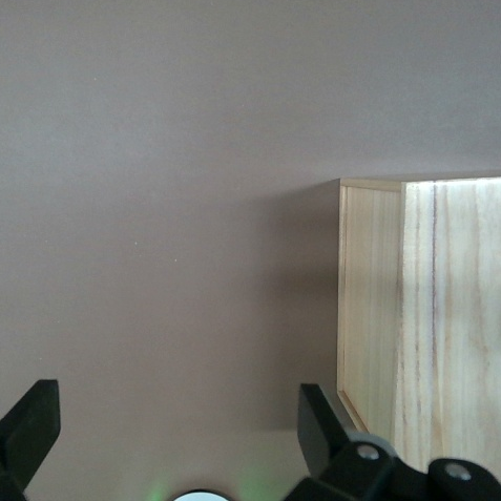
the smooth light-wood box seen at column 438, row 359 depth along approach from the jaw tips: 25 centimetres
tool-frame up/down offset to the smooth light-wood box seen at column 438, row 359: down 7 centimetres
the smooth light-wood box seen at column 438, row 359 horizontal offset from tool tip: right 25 centimetres
